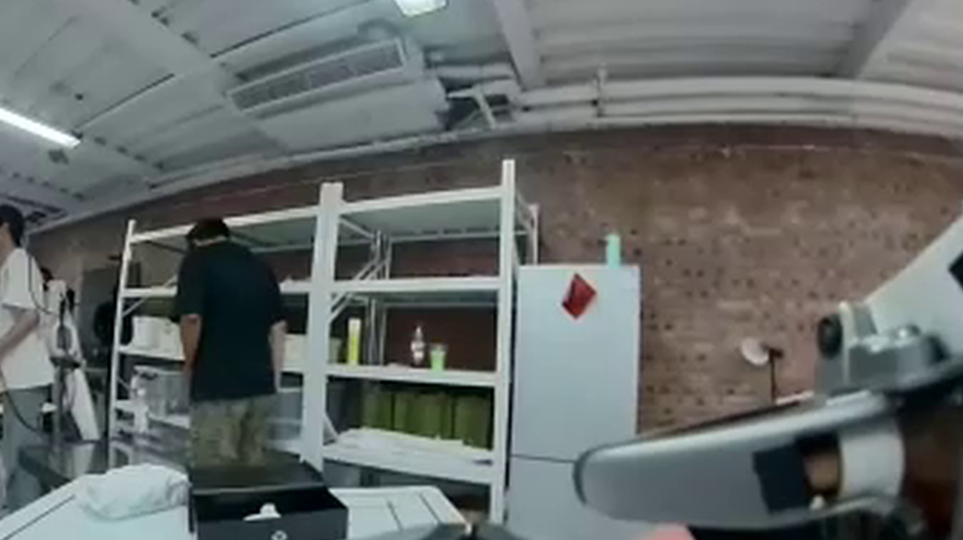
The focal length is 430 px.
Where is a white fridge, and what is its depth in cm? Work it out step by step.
Location: (578, 312)
Endpoints: (512, 412), (635, 412)
Apparent size = 635 - 512 = 123 px
Physical size ~ 51.6 cm
Depth = focal length * physical size / apparent size = 430 * 51.6 / 123 = 180.4 cm
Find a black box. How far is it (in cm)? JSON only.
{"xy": [230, 498], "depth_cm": 64.6}
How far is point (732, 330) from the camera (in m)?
2.110
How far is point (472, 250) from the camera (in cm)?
261.3
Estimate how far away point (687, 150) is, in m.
2.286
